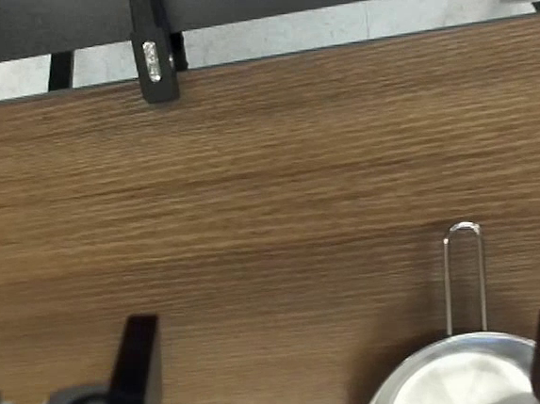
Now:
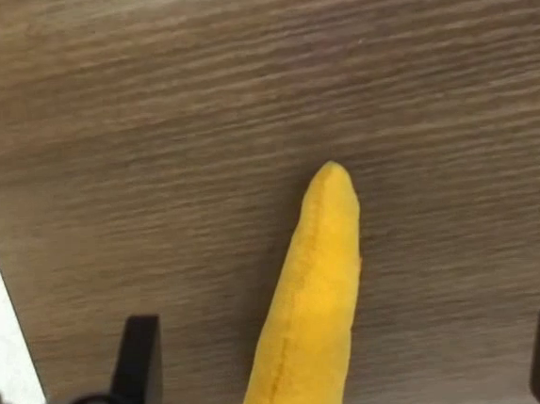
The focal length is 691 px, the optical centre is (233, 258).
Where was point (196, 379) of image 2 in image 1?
out of view
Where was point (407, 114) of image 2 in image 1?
[182, 321]
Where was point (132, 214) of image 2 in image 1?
[25, 364]
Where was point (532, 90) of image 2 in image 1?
[248, 314]
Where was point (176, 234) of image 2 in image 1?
[51, 376]
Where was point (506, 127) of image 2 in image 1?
[235, 331]
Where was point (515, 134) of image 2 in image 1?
[240, 334]
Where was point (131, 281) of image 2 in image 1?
[23, 401]
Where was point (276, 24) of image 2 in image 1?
[109, 271]
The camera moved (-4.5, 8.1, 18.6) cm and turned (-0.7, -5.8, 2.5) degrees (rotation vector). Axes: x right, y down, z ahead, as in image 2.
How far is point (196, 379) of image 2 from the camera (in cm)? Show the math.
Same point in image 1: out of view, so can't triangulate
Depth: about 27.5 cm
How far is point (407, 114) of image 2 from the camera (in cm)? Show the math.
Same point in image 1: (182, 321)
Lens distortion: small
With the camera's turn undone = (182, 321) rotated by (0.7, 5.8, -2.5) degrees = (255, 313)
Parallax in y = 313 - 114 = 199 px
Pixels from centre = 313 - 258 = 55 px
Depth = (focal length * move down - pixels from centre * move ahead) / parallax = (691 * 8.1 - 55 * 18.6) / 199 = (5597.1 - 1023) / 199 = 4574.1 / 199 = 23.0 cm
